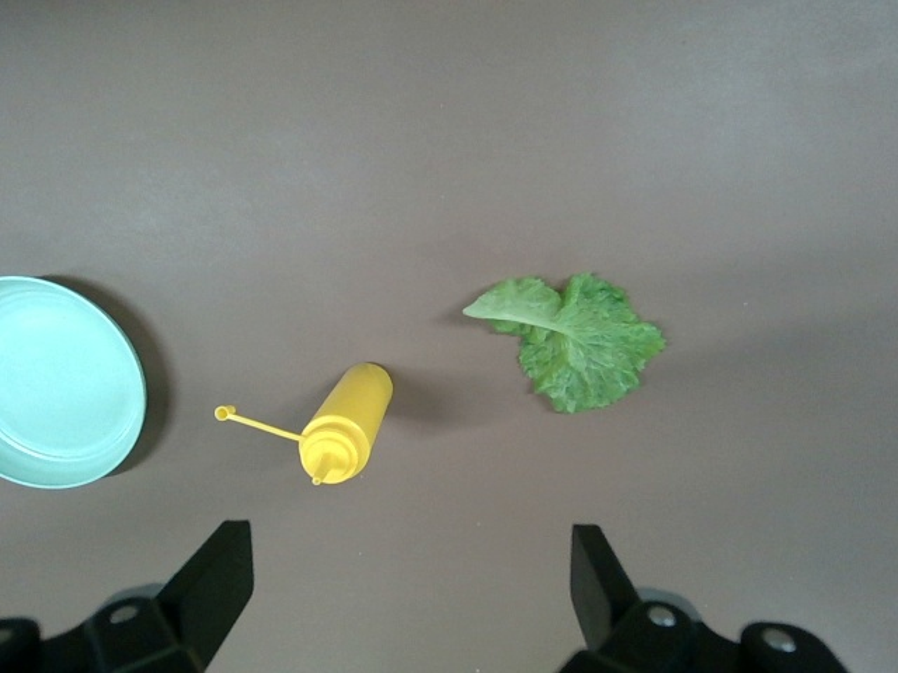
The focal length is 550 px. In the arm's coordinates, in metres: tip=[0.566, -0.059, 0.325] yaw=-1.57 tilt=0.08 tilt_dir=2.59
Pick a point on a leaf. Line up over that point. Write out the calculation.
Leaf: at (587, 347)
Where the gripper would land: (452, 337)
Gap right in the picture ≈ 0.116 m
Gap up in the picture ≈ -0.006 m
Picture right, in the arm's axes = (cos(yaw), sin(yaw)) = (cos(-1.57), sin(-1.57)) = (0.001, -1.000)
Picture up, in the arm's axes = (-sin(yaw), cos(yaw)) = (1.000, 0.001)
Move = gap right * picture right + gap up * picture up = 0.116 * (0.001, -1.000) + (-0.006) * (1.000, 0.001) = (-0.006, -0.116) m
Target = tip + move = (0.566, -0.059) + (-0.006, -0.116) = (0.560, -0.175) m
Distance to move = sqrt((-0.006)^2 + (-0.116)^2) = 0.116 m
Lined up already (within 0.02 m)? 0.116 >= 0.02, so no
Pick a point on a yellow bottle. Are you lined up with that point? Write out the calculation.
Yellow bottle: at (338, 438)
Where the gripper would land: (452, 337)
Gap right in the picture ≈ -0.070 m
Gap up in the picture ≈ -0.040 m
Picture right, in the arm's axes = (cos(yaw), sin(yaw)) = (cos(-1.57), sin(-1.57)) = (0.001, -1.000)
Picture up, in the arm's axes = (-sin(yaw), cos(yaw)) = (1.000, 0.001)
Move = gap right * picture right + gap up * picture up = -0.070 * (0.001, -1.000) + (-0.040) * (1.000, 0.001) = (-0.040, 0.070) m
Target = tip + move = (0.566, -0.059) + (-0.040, 0.070) = (0.526, 0.011) m
Distance to move = sqrt((-0.040)^2 + 0.070^2) = 0.081 m
Lined up (within 0.02 m)? 0.081 >= 0.02, so no
